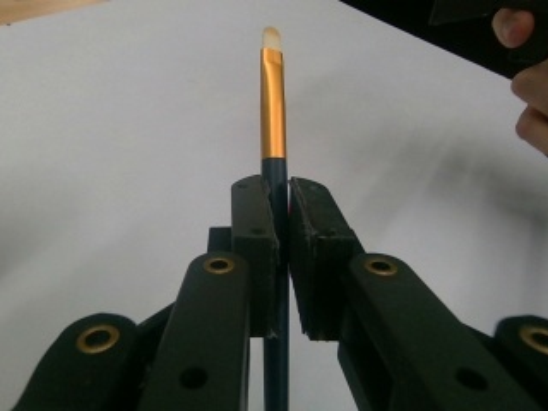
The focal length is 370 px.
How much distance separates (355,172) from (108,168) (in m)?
0.17

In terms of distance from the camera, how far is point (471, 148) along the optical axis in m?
0.35

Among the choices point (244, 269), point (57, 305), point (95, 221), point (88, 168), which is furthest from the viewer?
point (88, 168)

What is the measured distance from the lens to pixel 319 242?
77 mm

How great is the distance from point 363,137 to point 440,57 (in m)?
0.24

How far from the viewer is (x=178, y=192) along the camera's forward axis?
22.0 cm

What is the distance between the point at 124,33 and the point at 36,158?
17.3 centimetres

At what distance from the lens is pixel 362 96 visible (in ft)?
1.19

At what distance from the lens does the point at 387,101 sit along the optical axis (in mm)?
369

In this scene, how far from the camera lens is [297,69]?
0.36 meters

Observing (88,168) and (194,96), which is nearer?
(88,168)

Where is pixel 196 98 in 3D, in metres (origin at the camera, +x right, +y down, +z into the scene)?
(-0.062, -0.084, 0.288)

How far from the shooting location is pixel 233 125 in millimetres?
279

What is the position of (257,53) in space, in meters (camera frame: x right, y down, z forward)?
(-0.016, -0.149, 0.364)

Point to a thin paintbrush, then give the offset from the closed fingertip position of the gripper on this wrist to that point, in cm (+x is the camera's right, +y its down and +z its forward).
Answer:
(273, 103), offset (0.0, -3.1, -0.7)

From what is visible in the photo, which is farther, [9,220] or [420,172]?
[420,172]

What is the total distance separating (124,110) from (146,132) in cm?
2.8

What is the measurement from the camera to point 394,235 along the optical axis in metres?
0.25
